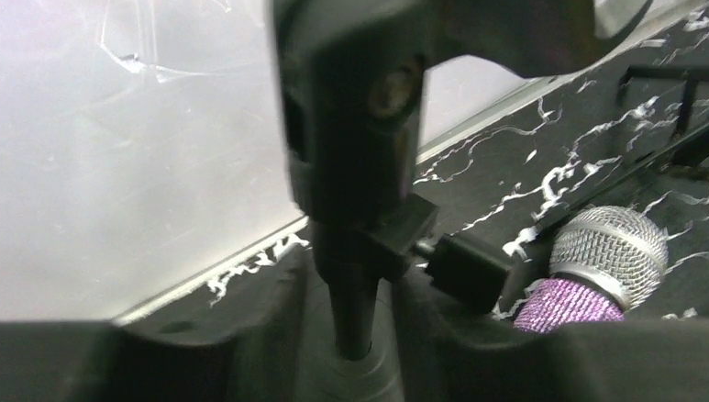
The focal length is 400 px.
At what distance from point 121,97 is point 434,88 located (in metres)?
0.181

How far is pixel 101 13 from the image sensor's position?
126mm

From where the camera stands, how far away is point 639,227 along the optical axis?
0.192m

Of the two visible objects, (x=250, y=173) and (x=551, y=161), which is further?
(x=551, y=161)

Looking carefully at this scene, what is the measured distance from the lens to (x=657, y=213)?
0.247 metres

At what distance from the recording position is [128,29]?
0.134 m

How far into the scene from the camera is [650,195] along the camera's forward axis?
254 millimetres

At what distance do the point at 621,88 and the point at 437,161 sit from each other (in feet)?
0.533

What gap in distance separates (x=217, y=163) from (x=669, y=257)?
0.862ft

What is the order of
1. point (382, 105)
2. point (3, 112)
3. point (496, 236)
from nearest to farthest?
point (382, 105)
point (3, 112)
point (496, 236)

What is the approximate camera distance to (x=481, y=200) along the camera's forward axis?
0.255 m

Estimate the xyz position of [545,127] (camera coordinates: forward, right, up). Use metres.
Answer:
(0.284, 0.137, 0.053)

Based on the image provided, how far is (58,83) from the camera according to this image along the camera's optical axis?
0.134 metres

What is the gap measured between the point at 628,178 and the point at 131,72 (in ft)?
0.936

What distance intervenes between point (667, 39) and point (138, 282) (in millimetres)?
438

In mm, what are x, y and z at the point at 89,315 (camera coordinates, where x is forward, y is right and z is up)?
(227, -154, -67)

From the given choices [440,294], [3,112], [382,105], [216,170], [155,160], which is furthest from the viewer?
[216,170]

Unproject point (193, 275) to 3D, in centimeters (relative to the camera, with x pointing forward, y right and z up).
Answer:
(23.3, -9.5, -4.4)

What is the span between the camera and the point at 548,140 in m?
0.278

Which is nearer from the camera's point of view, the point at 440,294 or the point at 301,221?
the point at 440,294

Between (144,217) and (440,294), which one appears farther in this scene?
(144,217)

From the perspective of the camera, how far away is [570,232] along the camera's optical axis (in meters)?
0.210

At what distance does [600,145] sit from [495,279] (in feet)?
0.770
